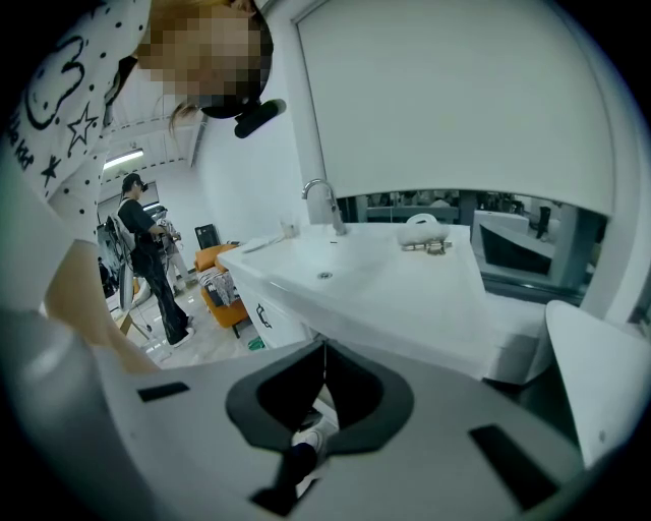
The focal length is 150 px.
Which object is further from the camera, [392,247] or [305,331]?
[392,247]

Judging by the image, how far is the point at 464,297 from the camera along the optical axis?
0.19 m

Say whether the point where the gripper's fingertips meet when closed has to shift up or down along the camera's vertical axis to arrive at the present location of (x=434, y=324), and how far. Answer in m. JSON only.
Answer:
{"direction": "down", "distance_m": 0.028}

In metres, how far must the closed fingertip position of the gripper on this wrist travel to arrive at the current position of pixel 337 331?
0.14

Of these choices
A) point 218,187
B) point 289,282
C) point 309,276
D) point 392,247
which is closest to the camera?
point 289,282

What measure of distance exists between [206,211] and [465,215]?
4203 mm

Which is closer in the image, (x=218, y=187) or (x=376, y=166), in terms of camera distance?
(x=376, y=166)

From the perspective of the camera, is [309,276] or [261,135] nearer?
[309,276]

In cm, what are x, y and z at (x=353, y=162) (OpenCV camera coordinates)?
(14.4, -54.3, 74.5)

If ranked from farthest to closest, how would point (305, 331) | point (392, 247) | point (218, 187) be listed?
point (218, 187) → point (392, 247) → point (305, 331)

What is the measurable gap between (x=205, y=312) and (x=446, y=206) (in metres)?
2.71

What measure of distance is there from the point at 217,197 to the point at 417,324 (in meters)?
2.82

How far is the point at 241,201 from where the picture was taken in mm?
1432

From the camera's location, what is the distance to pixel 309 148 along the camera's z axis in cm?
79.4

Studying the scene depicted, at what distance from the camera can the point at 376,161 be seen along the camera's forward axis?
0.67m

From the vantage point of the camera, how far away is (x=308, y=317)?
10.89 inches

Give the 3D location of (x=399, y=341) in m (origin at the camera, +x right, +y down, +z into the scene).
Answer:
(0.085, 0.094, 0.159)

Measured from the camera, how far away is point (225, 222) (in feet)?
6.91

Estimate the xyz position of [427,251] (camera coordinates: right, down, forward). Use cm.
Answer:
(29.1, -2.8, 39.7)

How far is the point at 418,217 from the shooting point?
1.407 ft

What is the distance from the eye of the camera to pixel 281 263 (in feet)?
2.34

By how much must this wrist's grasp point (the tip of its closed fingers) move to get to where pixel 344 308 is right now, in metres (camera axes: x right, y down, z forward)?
(0.032, 0.017, 0.113)

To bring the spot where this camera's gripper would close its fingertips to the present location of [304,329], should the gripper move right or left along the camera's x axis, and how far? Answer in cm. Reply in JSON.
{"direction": "left", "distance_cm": 5.9}

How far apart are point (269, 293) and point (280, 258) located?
0.40 metres

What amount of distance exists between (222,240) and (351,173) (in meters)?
2.92

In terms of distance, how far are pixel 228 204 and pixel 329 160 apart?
1598 mm

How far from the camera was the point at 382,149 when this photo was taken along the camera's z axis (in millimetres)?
619
